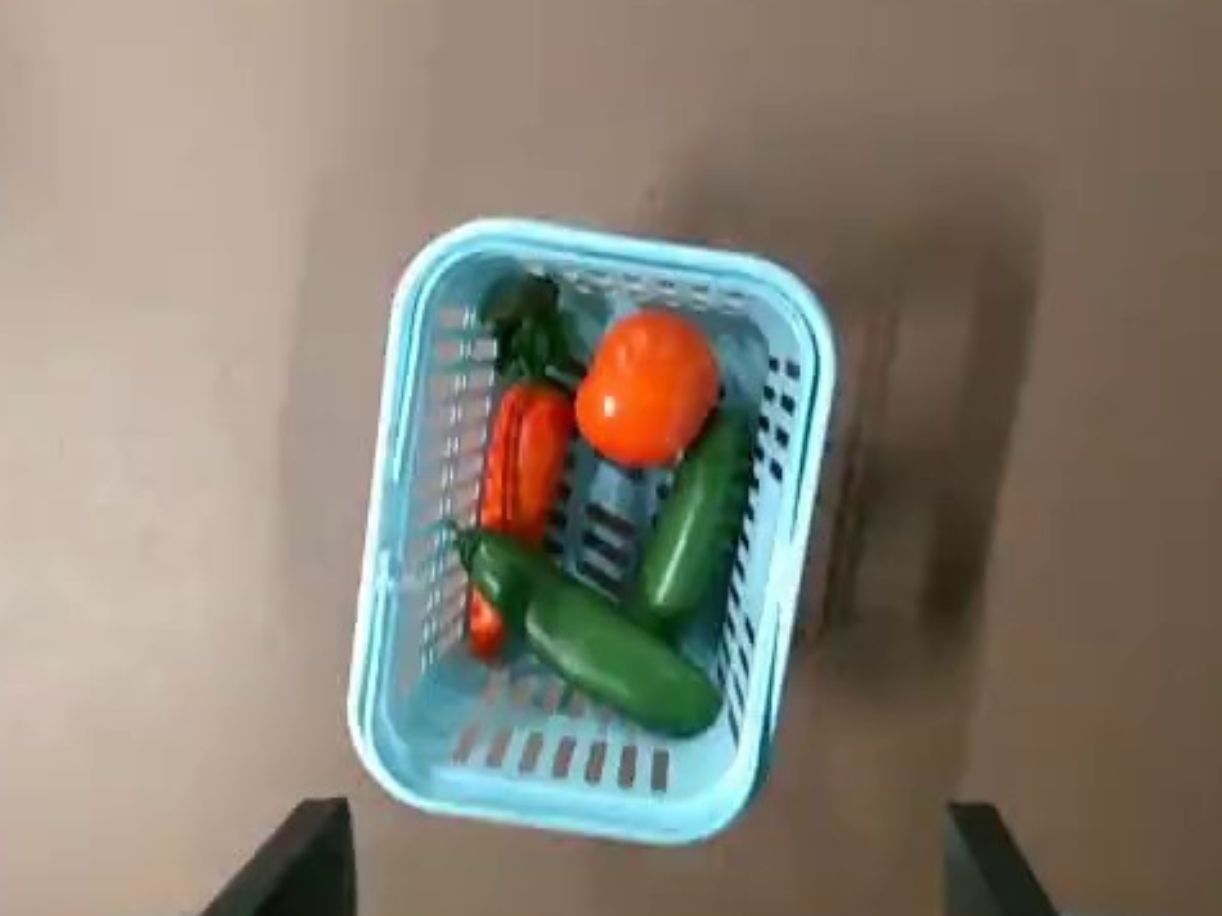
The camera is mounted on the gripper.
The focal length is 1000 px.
Can you estimate how wide the tomato at [649, 387] actually is? A rough figure will do. Reply in plain English. Just about 0.07 meters.
Say which is more distant from the camera: the shopping basket at [592, 531] or the tomato at [649, 387]. Reply in plain English. The shopping basket is more distant.
